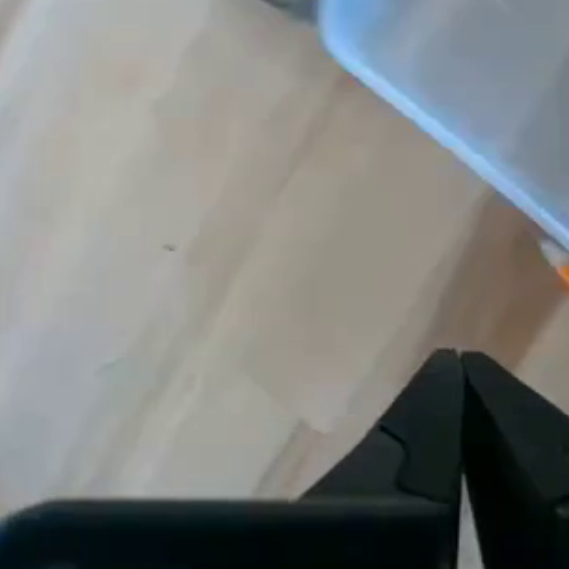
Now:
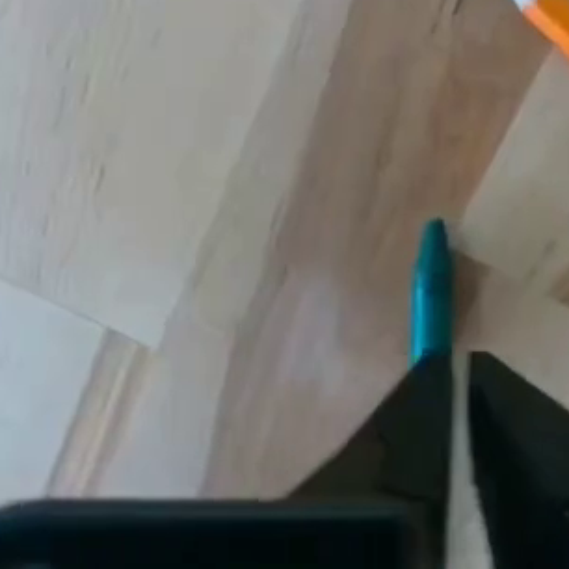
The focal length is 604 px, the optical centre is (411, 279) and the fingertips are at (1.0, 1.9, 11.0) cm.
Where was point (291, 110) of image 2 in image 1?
[422, 312]
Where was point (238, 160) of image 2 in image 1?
[391, 333]
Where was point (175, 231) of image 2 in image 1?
[351, 364]
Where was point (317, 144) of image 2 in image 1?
[434, 330]
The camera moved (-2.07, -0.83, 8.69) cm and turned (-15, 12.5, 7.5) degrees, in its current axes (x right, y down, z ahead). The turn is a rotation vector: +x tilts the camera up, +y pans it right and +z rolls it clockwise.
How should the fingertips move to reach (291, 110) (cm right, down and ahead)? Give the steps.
Match in image 1: (422, 312)
Lens distortion: small
Without the rotation = (422, 312) rotated by (15, -12.5, -7.5) degrees = (281, 158)
Shift in y = 158 - 110 = 48 px
Pixels from centre = 158 - 279 = -121 px
Depth = (focal length * move down - pixels from centre * move ahead) / shift = (604 * (-0.83) - (-121) * 8.69) / 48 = (-501.32 - (-1051.49)) / 48 = 550.17 / 48 = 11.5 cm
Right of the camera = (x - centre x) * depth / focal length = (291 - 411) * 11.5 / 604 = -2.3 cm
Down from the camera = (y - centre y) * depth / focal length = (110 - 279) * 11.5 / 604 = -3.2 cm
From the fingertips = (right, down, depth) - fingertips = (-2.3, -3.2, 11.5) - (1.0, 1.9, 11.0) = (-3.3, -5.1, 0.5) cm
Would closing now pinch that exact spot? no
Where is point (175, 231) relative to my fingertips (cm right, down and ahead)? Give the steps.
Match in image 1: (351, 364)
Lens distortion: small
Without the rotation = (351, 364) rotated by (15, -12.5, -7.5) degrees = (215, 221)
Shift in x = 215 - 175 = 40 px
Pixels from centre = 215 - 411 = -196 px
Depth = (focal length * move right - pixels from centre * move ahead) / shift = (604 * (-2.07) - (-196) * 8.69) / 40 = (-1250.28 - (-1703.24)) / 40 = 452.96 / 40 = 11.3 cm
Right of the camera = (x - centre x) * depth / focal length = (175 - 411) * 11.3 / 604 = -4.4 cm
Down from the camera = (y - centre y) * depth / focal length = (231 - 279) * 11.3 / 604 = -0.9 cm
From the fingertips = (right, down, depth) - fingertips = (-4.4, -0.9, 11.3) - (1.0, 1.9, 11.0) = (-5.4, -2.8, 0.3) cm
Would closing now pinch that exact spot? no
